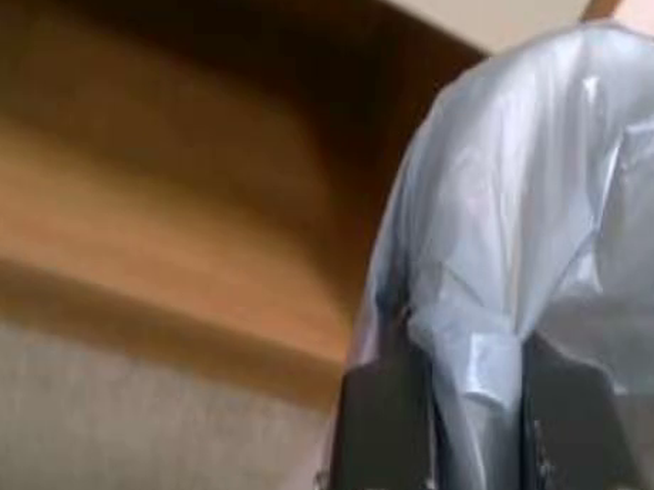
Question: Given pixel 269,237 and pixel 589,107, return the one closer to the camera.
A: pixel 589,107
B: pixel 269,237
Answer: A

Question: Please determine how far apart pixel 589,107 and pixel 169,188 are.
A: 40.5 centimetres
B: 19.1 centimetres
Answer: A

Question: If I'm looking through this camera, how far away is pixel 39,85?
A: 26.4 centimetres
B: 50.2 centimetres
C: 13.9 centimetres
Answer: B

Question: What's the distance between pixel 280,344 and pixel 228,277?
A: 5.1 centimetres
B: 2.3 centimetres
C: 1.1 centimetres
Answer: A

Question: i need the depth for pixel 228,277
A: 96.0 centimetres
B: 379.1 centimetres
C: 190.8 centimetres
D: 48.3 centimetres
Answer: D

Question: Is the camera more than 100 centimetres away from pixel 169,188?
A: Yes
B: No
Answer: B

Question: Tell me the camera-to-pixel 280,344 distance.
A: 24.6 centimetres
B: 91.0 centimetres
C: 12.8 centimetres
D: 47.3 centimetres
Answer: D

